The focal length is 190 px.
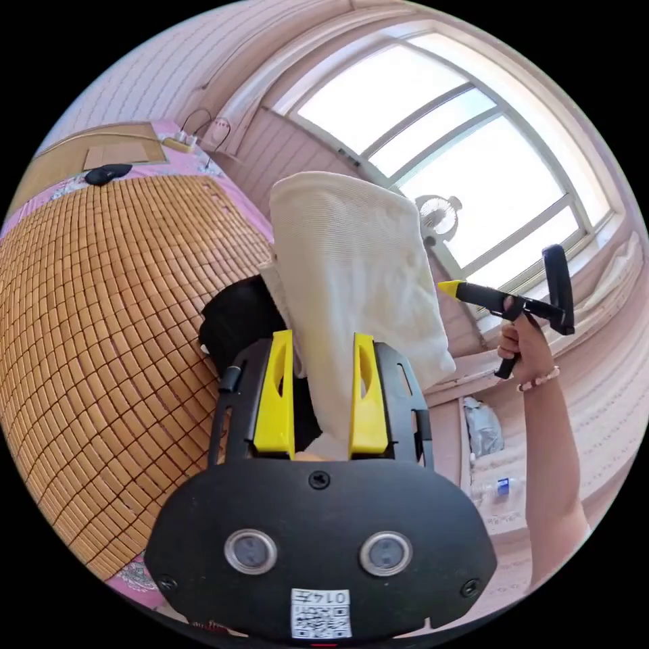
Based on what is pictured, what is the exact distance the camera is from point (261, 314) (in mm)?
235

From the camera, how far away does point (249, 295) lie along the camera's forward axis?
0.239 m

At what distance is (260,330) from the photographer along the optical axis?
23.4 cm

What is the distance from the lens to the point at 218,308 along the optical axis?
24.3 cm
